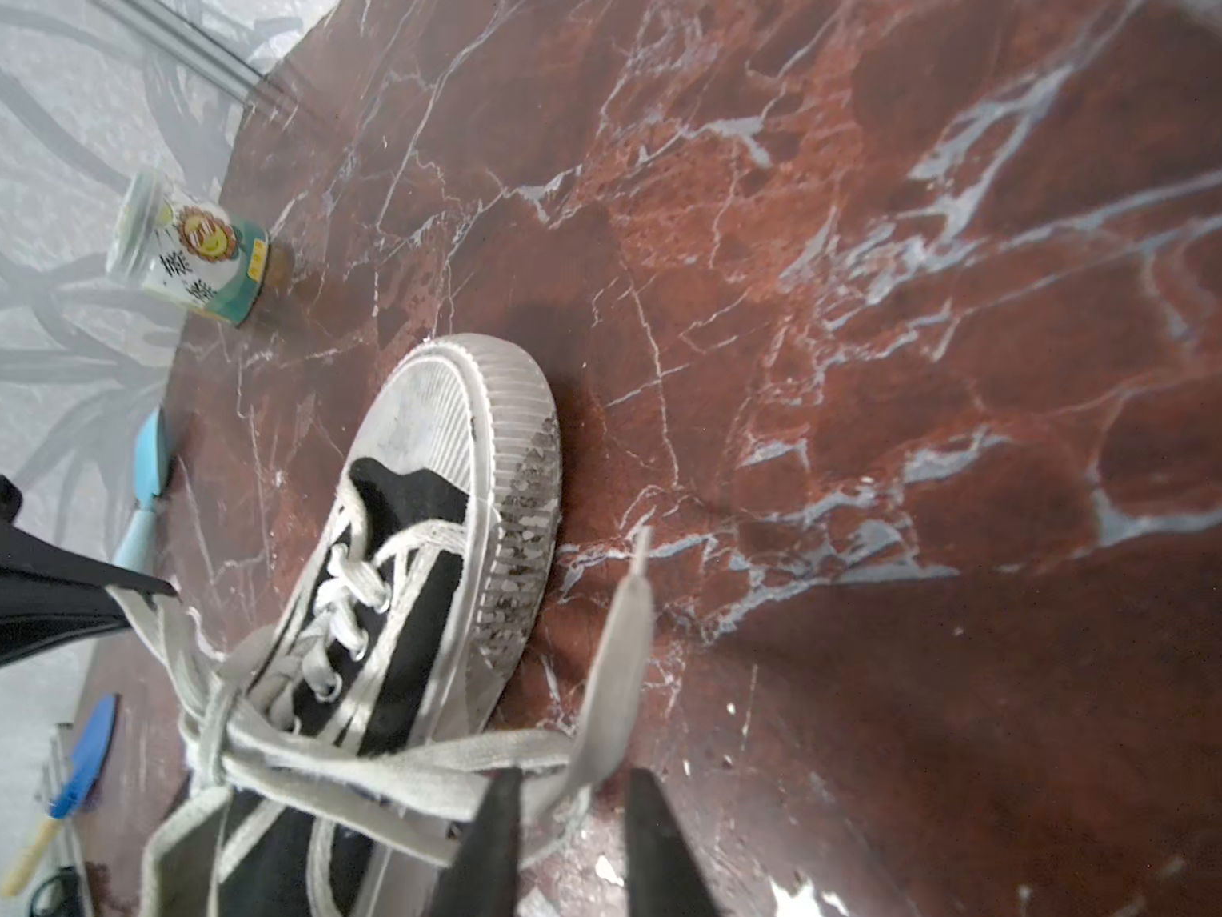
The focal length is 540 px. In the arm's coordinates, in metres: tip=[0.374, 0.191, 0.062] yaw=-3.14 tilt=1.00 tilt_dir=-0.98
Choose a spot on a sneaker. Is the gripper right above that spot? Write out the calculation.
Sneaker: at (342, 754)
Spot straight below the gripper: (701, 756)
Offset right in the picture ≈ -0.070 m
Offset up in the picture ≈ 0.000 m
Picture right, in the arm's axes = (cos(yaw), sin(yaw)) = (cos(-3.14), sin(-3.14)) = (-1.000, -0.002)
Picture up, in the arm's axes = (-sin(yaw), cos(yaw)) = (0.002, -1.000)
Move = offset right × picture right + offset up × picture up = -0.070 × (-1.000, -0.002) + 0.000 × (0.002, -1.000) = (0.070, 0.000) m
Goal = tip + move = (0.374, 0.191) + (0.070, 0.000) = (0.444, 0.191) m
Distance to move = √(0.070² + 0.000²) = 0.070 m
Lined up (within 0.02 m)? 0.070 ≥ 0.02, so no
